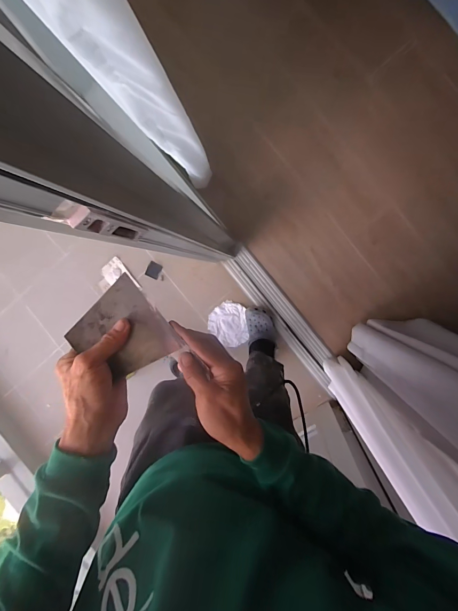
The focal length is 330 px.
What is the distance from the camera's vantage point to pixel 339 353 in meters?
1.26

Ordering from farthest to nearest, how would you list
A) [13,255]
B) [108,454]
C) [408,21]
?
[13,255], [408,21], [108,454]

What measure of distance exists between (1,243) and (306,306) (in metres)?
1.29

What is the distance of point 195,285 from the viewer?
1.37 m

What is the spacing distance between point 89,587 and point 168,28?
1.75m

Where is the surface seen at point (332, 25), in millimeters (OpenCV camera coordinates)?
(378, -1018, 1194)

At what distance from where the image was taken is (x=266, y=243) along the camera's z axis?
4.191ft

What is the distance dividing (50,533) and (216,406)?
7.82 inches

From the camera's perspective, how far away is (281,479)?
347 millimetres

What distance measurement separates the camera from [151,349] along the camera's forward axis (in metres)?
0.38

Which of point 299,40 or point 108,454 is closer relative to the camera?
point 108,454

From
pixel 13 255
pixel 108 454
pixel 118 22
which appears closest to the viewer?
pixel 108 454

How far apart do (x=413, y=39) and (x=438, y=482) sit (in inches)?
55.41

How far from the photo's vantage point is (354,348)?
116.0 cm

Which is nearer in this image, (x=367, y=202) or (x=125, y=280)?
(x=125, y=280)

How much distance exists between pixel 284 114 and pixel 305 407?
1.17 m

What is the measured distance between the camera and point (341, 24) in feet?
3.88

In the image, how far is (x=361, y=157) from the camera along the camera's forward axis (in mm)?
1260

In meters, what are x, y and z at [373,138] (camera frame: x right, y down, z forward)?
(0.551, -0.634, 1.247)

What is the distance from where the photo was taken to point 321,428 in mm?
1182

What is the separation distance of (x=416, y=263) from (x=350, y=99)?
66.6 cm

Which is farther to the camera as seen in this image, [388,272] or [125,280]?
[388,272]

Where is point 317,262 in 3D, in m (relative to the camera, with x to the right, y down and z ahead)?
(0.340, -0.164, 1.253)
